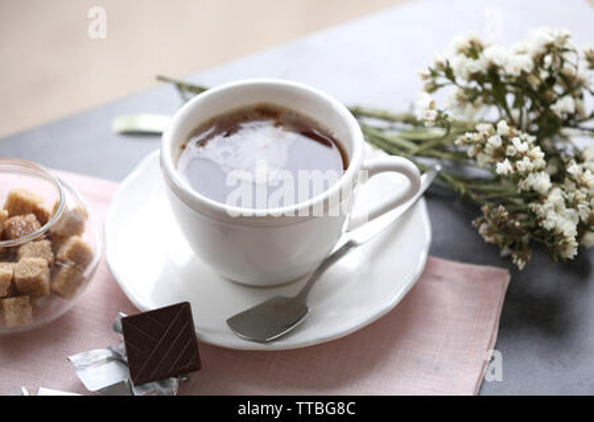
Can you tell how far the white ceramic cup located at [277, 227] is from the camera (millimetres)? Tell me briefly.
That's 446 millimetres.
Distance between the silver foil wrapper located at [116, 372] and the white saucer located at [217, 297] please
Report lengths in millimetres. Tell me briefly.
Best guess: 59 millimetres.
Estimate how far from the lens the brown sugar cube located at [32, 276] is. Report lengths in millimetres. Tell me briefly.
Maybe 456 millimetres.
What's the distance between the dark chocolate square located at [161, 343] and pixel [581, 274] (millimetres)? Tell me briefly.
It comes to 213 millimetres.
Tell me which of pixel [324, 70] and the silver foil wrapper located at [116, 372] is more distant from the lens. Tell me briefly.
Farther: pixel [324, 70]
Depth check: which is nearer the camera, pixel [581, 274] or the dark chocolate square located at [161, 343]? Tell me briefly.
The closer one is the dark chocolate square located at [161, 343].
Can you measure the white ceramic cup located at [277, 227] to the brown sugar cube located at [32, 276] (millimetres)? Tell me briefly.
About 110 millimetres apart.
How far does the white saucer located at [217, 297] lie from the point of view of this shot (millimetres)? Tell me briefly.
Depth: 485 millimetres.
